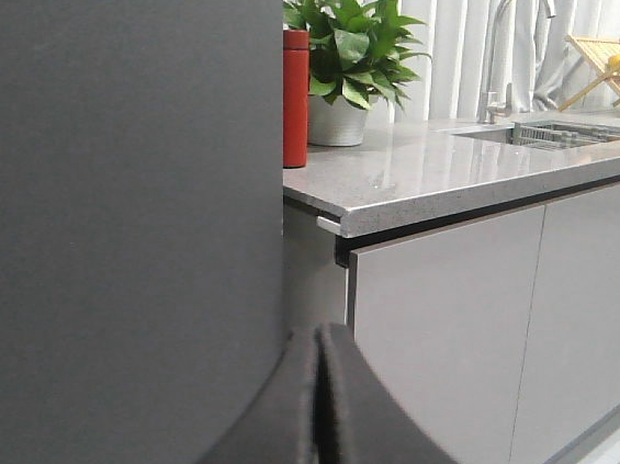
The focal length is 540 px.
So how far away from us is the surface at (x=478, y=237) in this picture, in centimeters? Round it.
89 cm.
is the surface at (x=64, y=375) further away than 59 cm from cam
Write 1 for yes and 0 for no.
0
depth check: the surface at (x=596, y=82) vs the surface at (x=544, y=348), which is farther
The surface at (x=596, y=82).
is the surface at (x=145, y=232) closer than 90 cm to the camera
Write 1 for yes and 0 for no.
1
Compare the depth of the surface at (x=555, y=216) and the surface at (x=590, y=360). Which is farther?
The surface at (x=590, y=360).
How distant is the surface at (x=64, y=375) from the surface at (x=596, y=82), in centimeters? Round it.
208 cm.
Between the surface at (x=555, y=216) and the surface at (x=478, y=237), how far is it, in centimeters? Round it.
23 cm.
